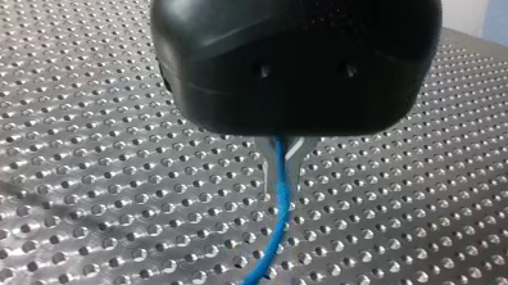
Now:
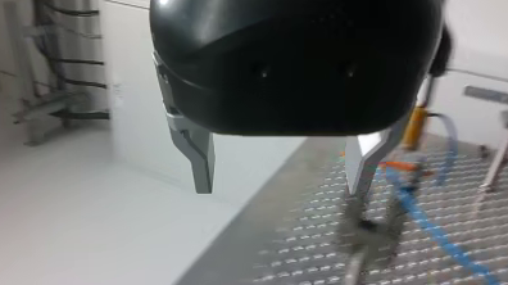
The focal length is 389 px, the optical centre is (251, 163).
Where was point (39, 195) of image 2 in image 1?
out of view
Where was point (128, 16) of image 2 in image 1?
out of view
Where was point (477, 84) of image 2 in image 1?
out of view
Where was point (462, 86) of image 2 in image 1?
out of view
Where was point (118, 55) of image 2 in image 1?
out of view
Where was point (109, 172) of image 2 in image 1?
out of view
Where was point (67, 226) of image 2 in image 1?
out of view
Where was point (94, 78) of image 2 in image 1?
out of view
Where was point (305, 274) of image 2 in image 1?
out of view
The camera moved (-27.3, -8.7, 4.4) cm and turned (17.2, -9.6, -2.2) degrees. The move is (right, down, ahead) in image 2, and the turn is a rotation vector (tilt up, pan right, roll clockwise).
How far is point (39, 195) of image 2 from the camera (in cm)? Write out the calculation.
Match in image 1: out of view, so can't triangulate
Depth by eye ~ 150.7 cm
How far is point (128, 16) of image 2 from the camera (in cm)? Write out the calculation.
Match in image 1: out of view, so can't triangulate
Depth by eye ~ 139.5 cm
